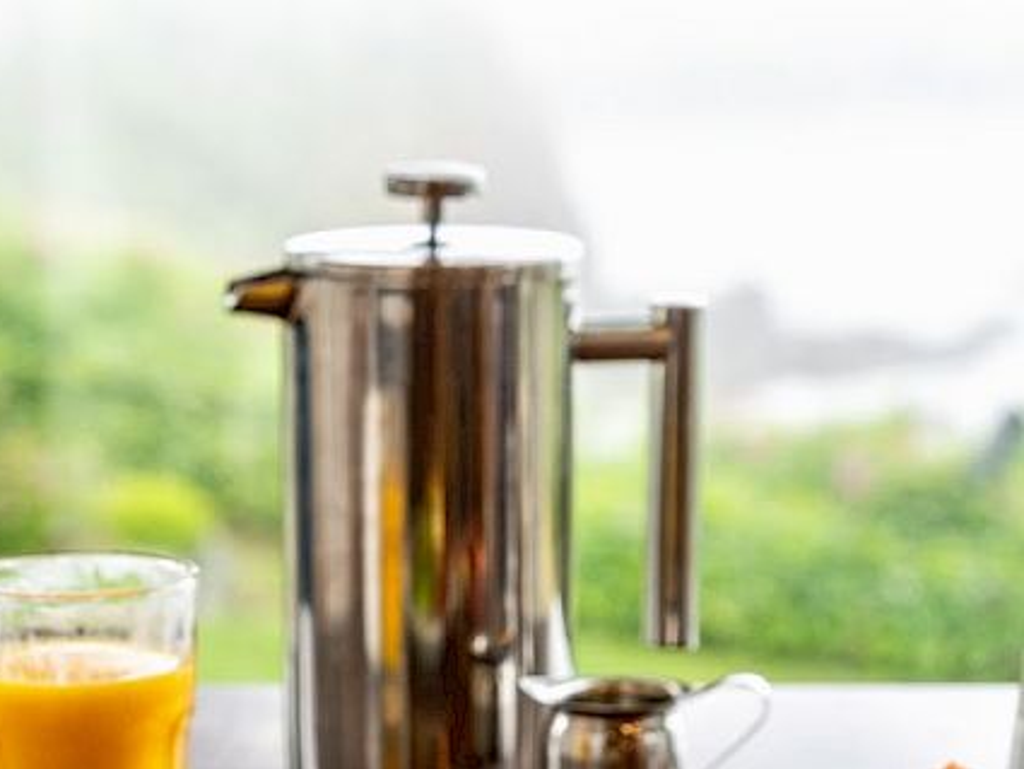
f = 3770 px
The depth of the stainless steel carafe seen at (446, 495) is 4.5 ft.
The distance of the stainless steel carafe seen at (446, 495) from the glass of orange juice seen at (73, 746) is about 0.7 ft.
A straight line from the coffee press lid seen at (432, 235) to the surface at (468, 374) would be 0.2 ft long.
